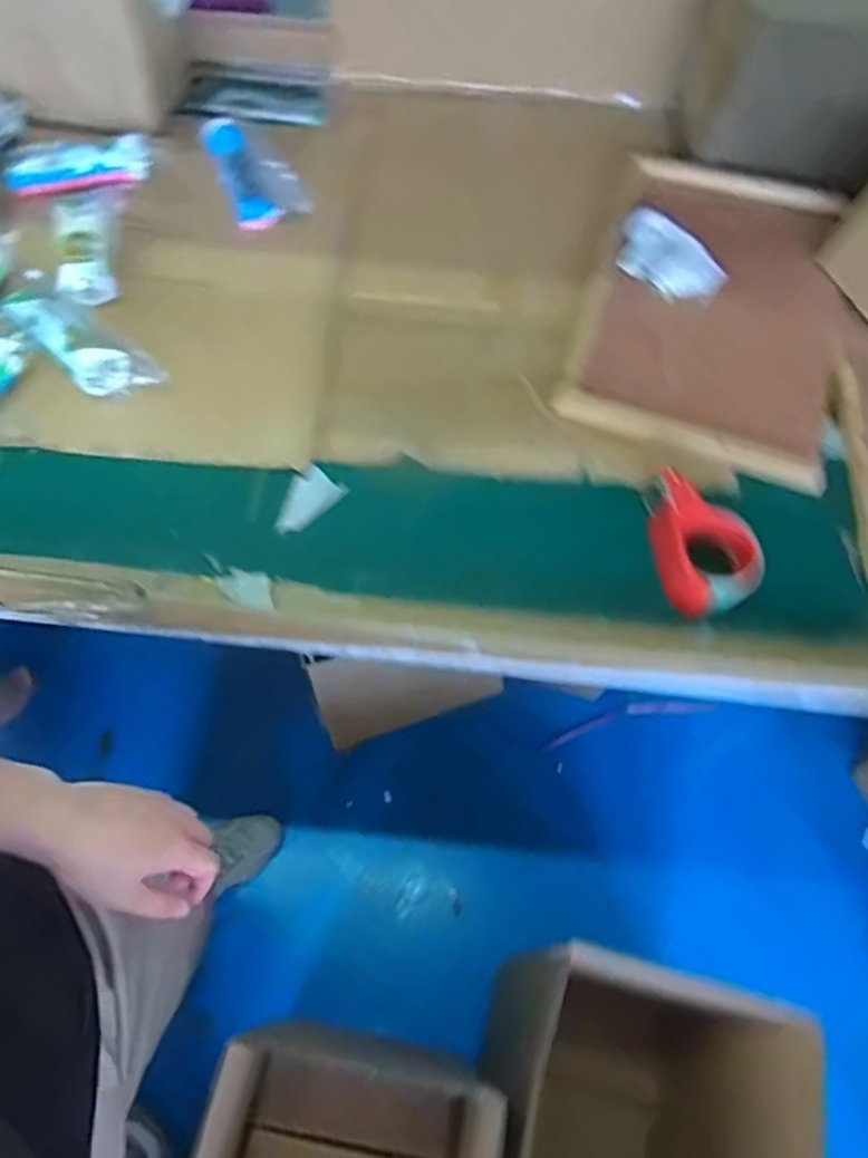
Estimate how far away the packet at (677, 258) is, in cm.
93.0
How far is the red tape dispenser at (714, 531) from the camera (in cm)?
72.9
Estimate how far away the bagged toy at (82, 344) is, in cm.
80.1
